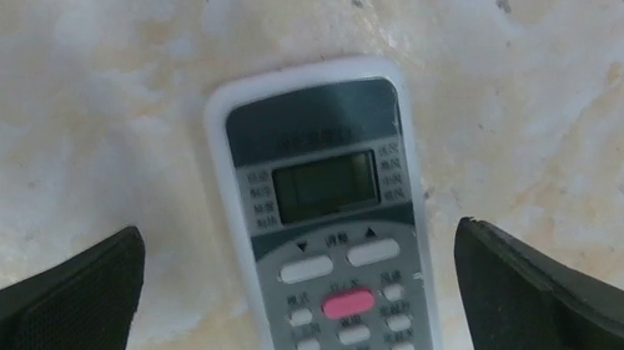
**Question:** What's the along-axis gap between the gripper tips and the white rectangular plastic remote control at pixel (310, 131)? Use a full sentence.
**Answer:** Along the gripper's pointing direction, the white rectangular plastic remote control at pixel (310, 131) lies ahead of the fingertips by 1.4 centimetres.

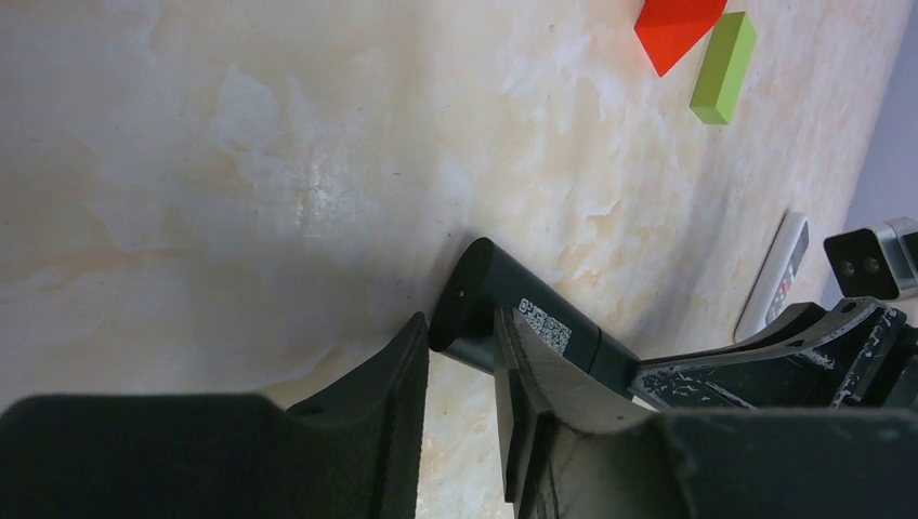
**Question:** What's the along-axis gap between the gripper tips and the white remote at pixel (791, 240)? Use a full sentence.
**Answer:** Along the gripper's pointing direction, the white remote at pixel (791, 240) lies ahead of the fingertips by 19.6 centimetres.

